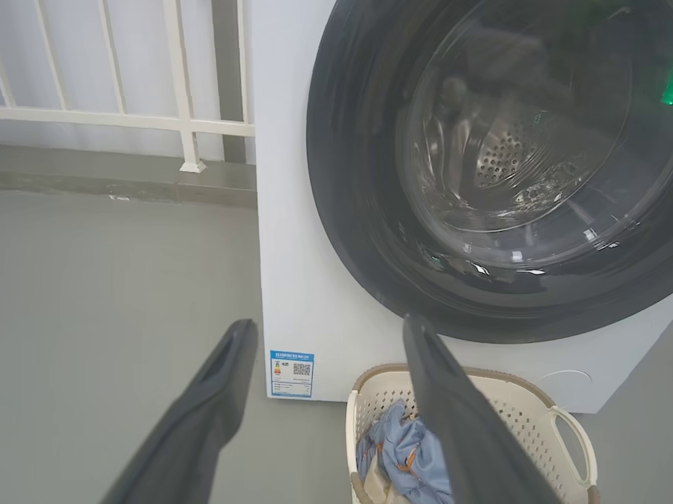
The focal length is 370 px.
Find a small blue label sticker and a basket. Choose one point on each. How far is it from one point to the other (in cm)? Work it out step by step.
Small blue label sticker: at (292, 364), depth: about 55.0 cm
Basket: at (525, 407), depth: about 53.3 cm
Gap in the image plane: about 34.4 cm
Depth gap = 55.0 - 53.3 = 1.7 cm
Total distance = sqrt(gap in the image plane^2 + depth gap^2) = sqrt(34.4^2 + 1.7^2) = 34.4 cm
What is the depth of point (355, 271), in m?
0.428
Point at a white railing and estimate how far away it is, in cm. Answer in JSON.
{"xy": [185, 124], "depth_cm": 109.5}
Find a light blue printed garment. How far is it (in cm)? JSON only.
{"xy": [412, 463], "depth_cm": 46.7}
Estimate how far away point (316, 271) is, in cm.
46.1
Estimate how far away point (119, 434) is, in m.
0.540
